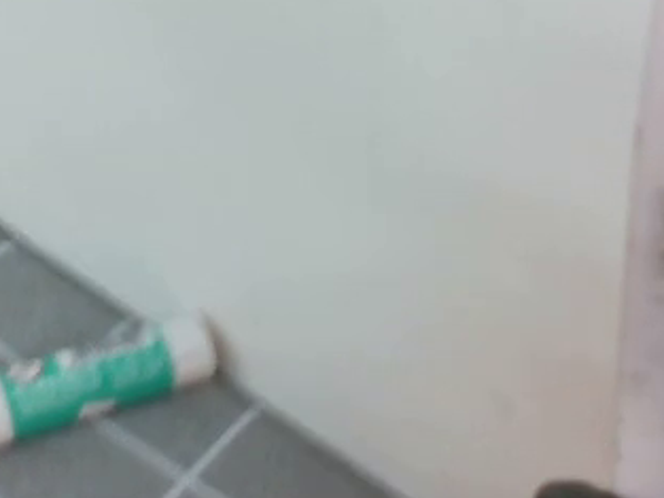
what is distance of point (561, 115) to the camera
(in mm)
about 246 mm
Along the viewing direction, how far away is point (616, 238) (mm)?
about 257 mm
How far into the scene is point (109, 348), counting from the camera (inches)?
about 14.0 in
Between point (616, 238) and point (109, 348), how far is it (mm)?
about 155 mm
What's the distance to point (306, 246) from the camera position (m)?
about 0.305 m
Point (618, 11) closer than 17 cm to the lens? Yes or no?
no
